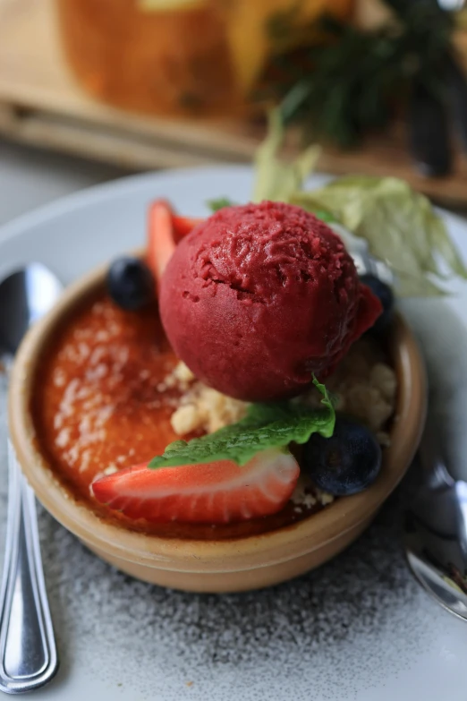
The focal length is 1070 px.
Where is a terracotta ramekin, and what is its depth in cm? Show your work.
Position in the image: (234, 551)
Opposite edges: (23, 469), (381, 501)
Size in the image = sqrt((381 - 23)**2 + (501 - 469)**2) = 359 px
Actual size ~ 8.9 cm
Distance from the camera = focal length * actual size / size in the image = 1070 * 8.9 / 359 = 26.5 cm
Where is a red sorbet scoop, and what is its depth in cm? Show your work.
Position in the image: (263, 300)
Opposite edges: (159, 300), (377, 300)
Size in the image = 377 - 159 = 218 px
Actual size ~ 5.2 cm
Distance from the camera = focal length * actual size / size in the image = 1070 * 5.2 / 218 = 25.5 cm
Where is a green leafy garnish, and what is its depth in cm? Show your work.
Position in the image: (254, 432)
Opposite edges: (148, 465), (333, 409)
Size in the image = sqrt((333 - 148)**2 + (465 - 409)**2) = 193 px
Actual size ~ 4.5 cm
Distance from the camera = focal length * actual size / size in the image = 1070 * 4.5 / 193 = 24.9 cm
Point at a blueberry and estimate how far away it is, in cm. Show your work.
Position in the image: (343, 458)
Opposite edges: (309, 474), (377, 443)
Size in the image = sqrt((377 - 309)**2 + (474 - 443)**2) = 75 px
Actual size ~ 1.8 cm
Distance from the camera = focal length * actual size / size in the image = 1070 * 1.8 / 75 = 25.7 cm
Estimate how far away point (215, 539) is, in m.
0.257
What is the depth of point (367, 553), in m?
0.283
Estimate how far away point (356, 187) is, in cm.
31.5
